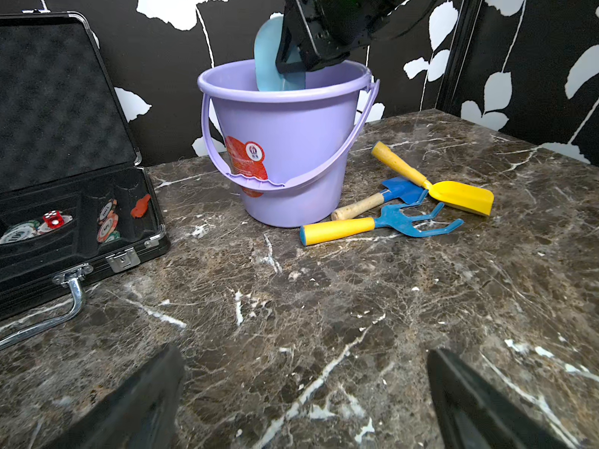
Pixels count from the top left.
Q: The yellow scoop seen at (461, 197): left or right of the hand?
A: Right
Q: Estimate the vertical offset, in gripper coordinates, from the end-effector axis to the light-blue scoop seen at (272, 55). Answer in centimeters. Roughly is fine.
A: 11 centimeters up
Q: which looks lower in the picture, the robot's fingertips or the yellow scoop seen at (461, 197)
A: The robot's fingertips
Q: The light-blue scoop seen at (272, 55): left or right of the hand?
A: Left
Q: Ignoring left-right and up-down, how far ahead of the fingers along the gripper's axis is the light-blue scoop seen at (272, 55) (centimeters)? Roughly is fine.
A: 28 centimeters
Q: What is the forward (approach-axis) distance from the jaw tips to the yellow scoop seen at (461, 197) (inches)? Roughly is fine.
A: 12 inches
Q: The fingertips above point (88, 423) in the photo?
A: Yes
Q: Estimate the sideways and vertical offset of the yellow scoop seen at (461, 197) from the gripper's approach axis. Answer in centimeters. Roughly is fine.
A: 24 centimeters right and 6 centimeters down
